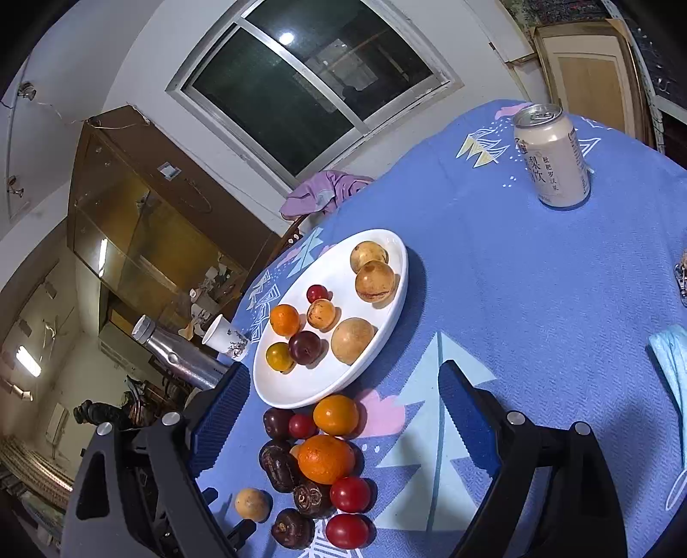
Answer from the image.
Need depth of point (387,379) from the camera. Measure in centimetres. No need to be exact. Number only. 22
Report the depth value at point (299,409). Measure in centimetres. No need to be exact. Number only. 28
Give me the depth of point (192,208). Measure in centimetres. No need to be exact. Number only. 112
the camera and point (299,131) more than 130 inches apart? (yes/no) No
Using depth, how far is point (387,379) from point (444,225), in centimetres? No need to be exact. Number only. 19
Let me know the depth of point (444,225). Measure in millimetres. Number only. 300
